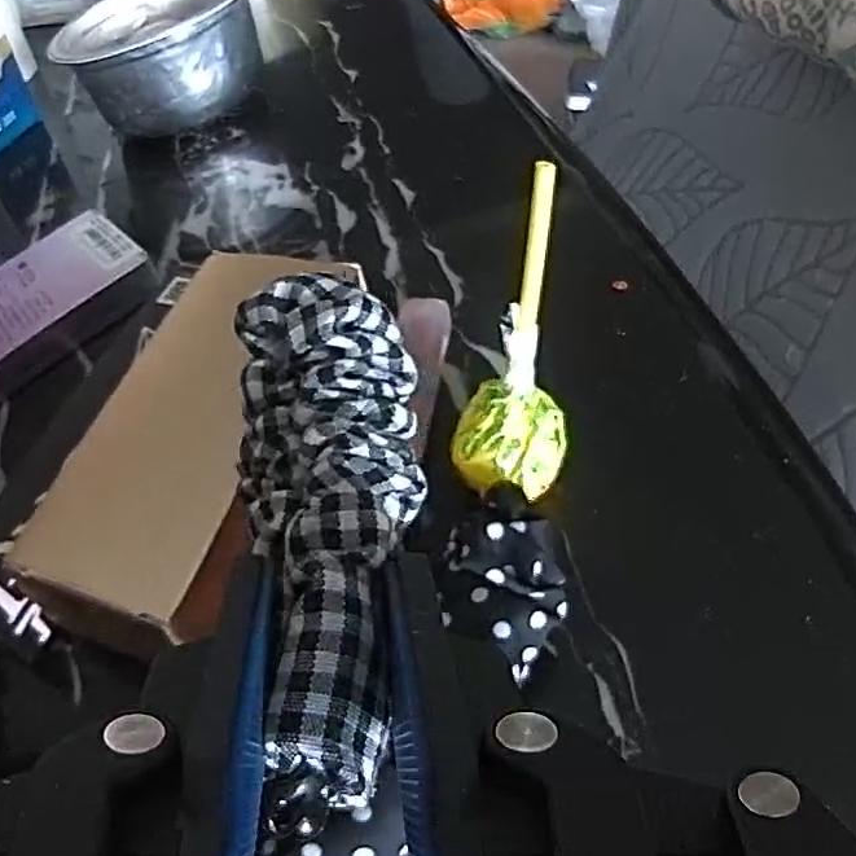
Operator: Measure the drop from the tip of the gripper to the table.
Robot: 46mm
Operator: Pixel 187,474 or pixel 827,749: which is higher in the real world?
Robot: Pixel 187,474
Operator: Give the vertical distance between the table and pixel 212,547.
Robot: 38mm
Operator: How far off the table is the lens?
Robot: 163mm
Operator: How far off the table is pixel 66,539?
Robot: 39mm
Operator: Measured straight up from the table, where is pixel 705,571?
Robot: 0mm
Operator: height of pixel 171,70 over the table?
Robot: 39mm
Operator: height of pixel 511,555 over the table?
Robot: 27mm
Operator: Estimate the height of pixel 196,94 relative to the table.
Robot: 23mm
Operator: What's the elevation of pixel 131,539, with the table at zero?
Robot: 39mm
